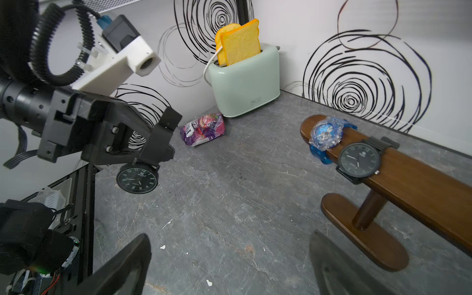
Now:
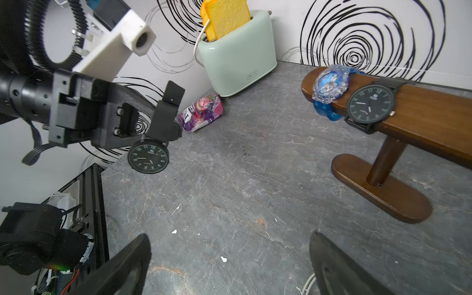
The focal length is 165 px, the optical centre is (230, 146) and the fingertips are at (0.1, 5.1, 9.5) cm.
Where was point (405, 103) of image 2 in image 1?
[388, 164]
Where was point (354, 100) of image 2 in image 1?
[345, 153]
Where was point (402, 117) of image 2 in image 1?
[385, 177]
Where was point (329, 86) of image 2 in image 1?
[324, 136]
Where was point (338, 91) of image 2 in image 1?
[332, 142]
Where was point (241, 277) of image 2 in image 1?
out of view
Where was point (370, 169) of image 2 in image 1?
[356, 213]
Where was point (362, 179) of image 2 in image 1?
[348, 221]
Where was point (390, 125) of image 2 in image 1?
[374, 182]
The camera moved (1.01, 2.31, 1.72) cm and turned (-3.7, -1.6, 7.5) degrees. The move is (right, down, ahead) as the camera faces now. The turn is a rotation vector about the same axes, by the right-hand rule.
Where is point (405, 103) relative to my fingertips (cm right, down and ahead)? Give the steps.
Same point in image 1: (388, 164)
Lens distortion: small, but non-square pixels can throw off triangulation
Estimated depth ~ 15.9 cm
Right of the camera ~ 16.8 cm
Down from the camera ~ -3.9 cm
Offset = (right, down, depth) - fingertips = (16.8, -3.9, 15.9) - (0.1, 5.1, 9.5) = (16.7, -9.0, 6.4) cm
Between the fingers? no
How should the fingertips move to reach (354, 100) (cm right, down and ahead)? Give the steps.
Same point in image 1: (345, 153)
Lens distortion: small, but non-square pixels can throw off triangulation
Estimated depth ~ 18.3 cm
Right of the camera ~ 13.7 cm
Down from the camera ~ -4.8 cm
Offset = (right, down, depth) - fingertips = (13.7, -4.8, 18.3) - (0.1, 5.1, 9.5) = (13.6, -9.9, 8.8) cm
Between the fingers? no
